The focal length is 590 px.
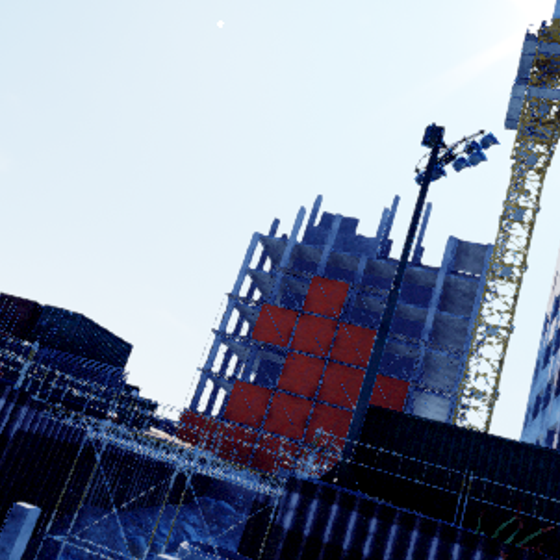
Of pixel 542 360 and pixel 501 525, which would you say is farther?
pixel 542 360

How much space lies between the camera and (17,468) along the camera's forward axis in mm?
23299

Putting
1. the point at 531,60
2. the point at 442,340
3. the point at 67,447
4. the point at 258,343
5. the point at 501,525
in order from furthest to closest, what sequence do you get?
the point at 442,340 > the point at 258,343 > the point at 531,60 > the point at 67,447 > the point at 501,525

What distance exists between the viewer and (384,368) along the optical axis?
5953 cm

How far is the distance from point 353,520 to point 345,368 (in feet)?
133

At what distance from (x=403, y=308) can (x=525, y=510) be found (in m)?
45.0

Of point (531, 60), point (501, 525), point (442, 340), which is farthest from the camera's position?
point (442, 340)

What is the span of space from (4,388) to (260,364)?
47185 millimetres

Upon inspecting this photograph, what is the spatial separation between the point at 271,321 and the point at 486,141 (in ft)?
136

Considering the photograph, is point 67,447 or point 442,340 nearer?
point 67,447

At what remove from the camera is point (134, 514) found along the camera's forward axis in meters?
32.4

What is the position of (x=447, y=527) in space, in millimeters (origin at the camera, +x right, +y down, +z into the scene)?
(4025, 5923, 13491)

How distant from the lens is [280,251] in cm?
6629

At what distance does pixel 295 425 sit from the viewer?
5312 cm

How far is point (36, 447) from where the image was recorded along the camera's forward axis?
24076mm

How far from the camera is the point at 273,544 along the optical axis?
14.2 meters

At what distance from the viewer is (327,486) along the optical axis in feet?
48.1

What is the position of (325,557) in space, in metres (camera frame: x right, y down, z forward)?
(1.12, 6.68, 13.77)

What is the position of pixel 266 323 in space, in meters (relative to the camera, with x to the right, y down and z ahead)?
(-1.14, 4.43, 57.76)

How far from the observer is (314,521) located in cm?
1415

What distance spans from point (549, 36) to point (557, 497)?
4774cm

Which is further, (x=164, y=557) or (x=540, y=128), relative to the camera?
(x=540, y=128)

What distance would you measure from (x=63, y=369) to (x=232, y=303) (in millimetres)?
31496
